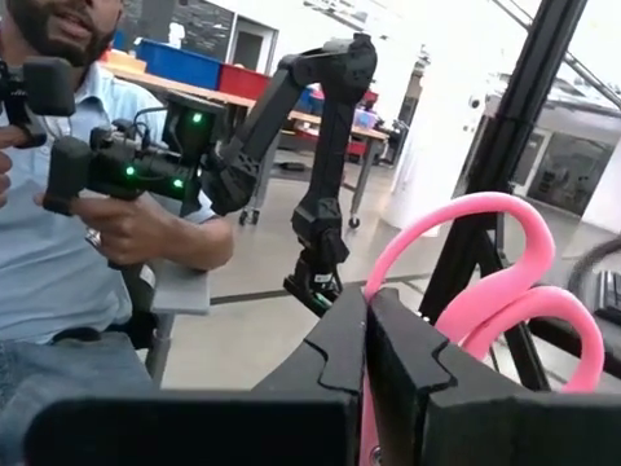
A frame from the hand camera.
Depth reading at the point at (186, 78)? -> 2.795 m.
What is the depth value of the point at (49, 40)? -> 0.591 m.
Which is nearer in depth, the point at (498, 308) or the point at (603, 128)? -> The point at (498, 308).
Estimate the distance from the camera to the point at (144, 317). -> 0.933 m.
What's the depth of the point at (591, 66) in this frame? -> 4.779 m.
How far away from the viewer does the point at (409, 427) sit? -> 0.067 m.
What distance is there between the point at (144, 317) and the point at (186, 78)? -> 2.261 m.
In three-dimensional space, how far apart are the point at (603, 128) and the point at (498, 308)? -> 5.898 m.
